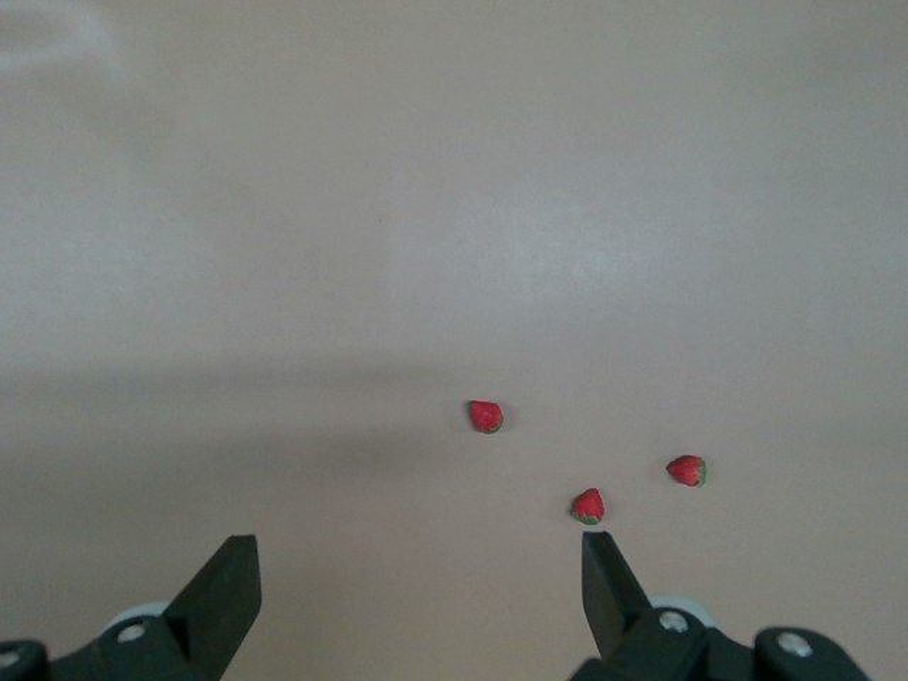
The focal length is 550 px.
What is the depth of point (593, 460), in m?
0.595
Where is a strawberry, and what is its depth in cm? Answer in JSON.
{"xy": [688, 468], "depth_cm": 58.4}
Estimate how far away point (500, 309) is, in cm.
58.1
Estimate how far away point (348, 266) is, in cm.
57.8
